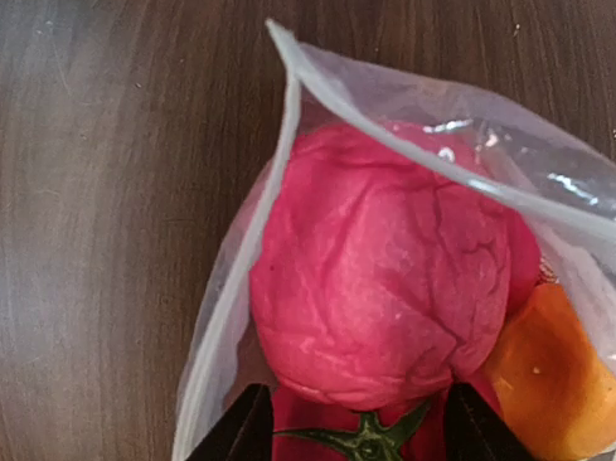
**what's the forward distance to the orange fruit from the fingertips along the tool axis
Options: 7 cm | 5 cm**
5 cm

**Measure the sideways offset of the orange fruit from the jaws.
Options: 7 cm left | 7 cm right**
7 cm right

